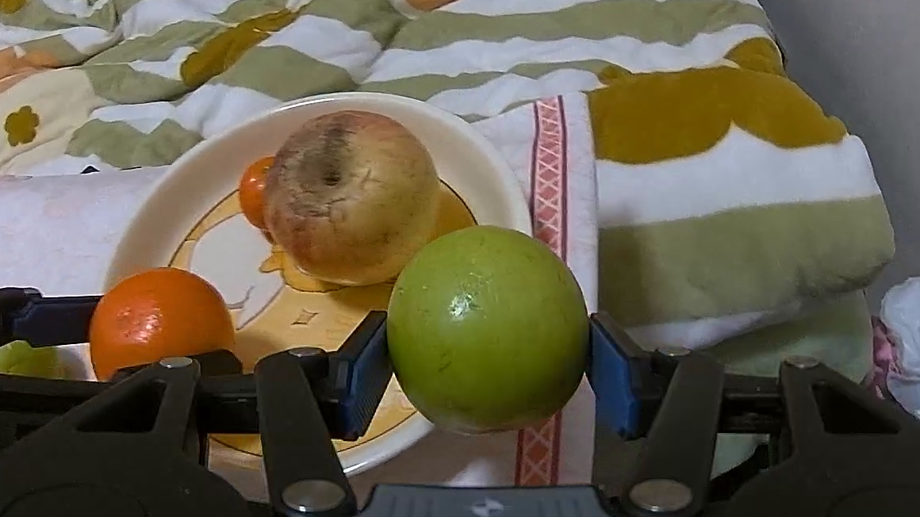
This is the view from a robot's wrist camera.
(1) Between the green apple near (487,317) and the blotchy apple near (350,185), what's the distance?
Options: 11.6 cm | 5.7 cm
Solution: 11.6 cm
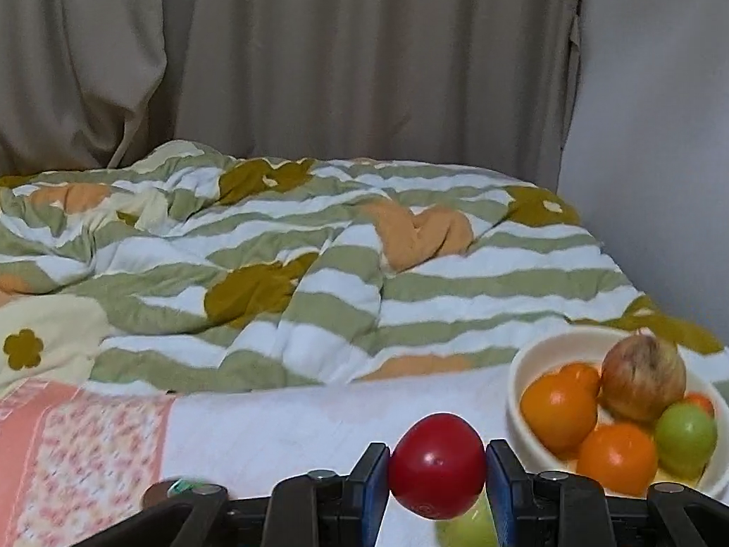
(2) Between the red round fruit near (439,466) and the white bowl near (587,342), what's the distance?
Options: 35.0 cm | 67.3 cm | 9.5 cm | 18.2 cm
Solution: 35.0 cm
